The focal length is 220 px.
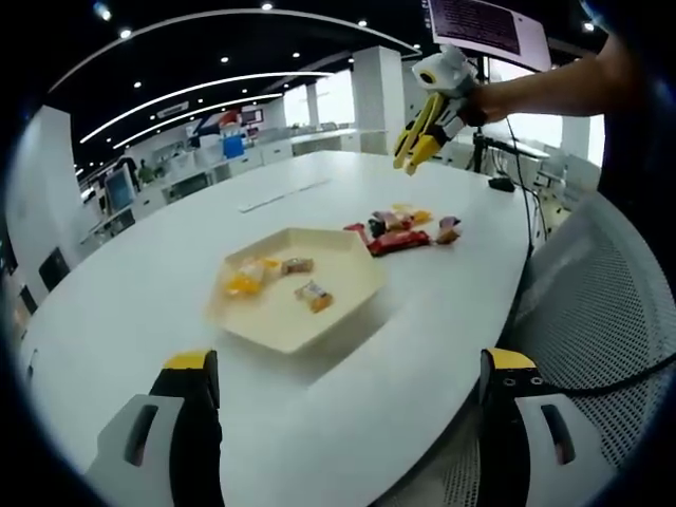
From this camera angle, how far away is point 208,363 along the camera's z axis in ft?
0.276

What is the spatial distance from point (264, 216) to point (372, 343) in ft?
1.315

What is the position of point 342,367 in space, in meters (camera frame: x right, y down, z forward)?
(-0.004, 0.099, 0.182)

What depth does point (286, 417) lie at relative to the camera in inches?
5.60

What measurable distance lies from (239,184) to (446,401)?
0.958 m

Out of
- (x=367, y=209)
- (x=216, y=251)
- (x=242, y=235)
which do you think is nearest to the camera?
(x=216, y=251)

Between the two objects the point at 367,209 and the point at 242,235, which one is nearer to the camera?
the point at 242,235

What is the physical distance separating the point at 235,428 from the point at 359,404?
0.362 ft

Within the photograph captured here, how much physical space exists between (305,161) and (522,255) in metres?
1.019

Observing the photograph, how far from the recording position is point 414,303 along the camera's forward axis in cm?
23.7

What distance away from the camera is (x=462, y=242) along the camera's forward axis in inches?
13.06

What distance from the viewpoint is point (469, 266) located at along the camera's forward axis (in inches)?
10.99

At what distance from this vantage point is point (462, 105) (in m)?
0.229

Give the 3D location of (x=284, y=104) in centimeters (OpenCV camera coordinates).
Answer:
(-187.6, -460.1, 540.7)

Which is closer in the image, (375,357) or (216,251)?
(375,357)

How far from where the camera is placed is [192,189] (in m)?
2.466

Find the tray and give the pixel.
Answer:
(359, 292)

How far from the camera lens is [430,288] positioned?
0.254 m
